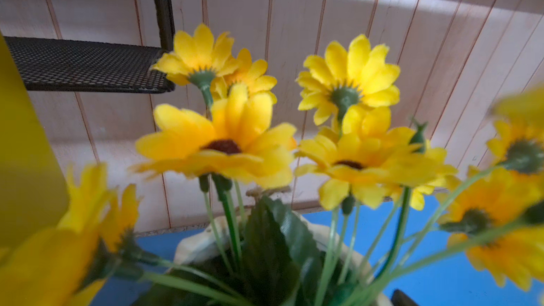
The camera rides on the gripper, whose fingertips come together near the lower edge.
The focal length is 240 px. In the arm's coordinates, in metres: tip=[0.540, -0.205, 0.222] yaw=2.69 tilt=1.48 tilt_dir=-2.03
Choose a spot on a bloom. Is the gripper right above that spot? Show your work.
Bloom: at (369, 78)
Where the gripper would land: (270, 302)
Error right in the picture: about 0.047 m
Error up in the picture: about 0.076 m
Picture right, in the arm's axes = (cos(yaw), sin(yaw)) = (cos(2.69), sin(2.69)) = (-0.900, 0.436)
Picture up, in the arm's axes = (-sin(yaw), cos(yaw)) = (-0.436, -0.900)
Move = error right * picture right + error up * picture up = 0.047 * (-0.900, 0.436) + 0.076 * (-0.436, -0.900) = (-0.075, -0.048) m
Target = tip + move = (0.540, -0.205) + (-0.075, -0.048) = (0.465, -0.253) m
Length of the move = sqrt((-0.075)^2 + (-0.048)^2) = 0.089 m
Lined up (within 0.02 m)? 0.089 >= 0.02, so no
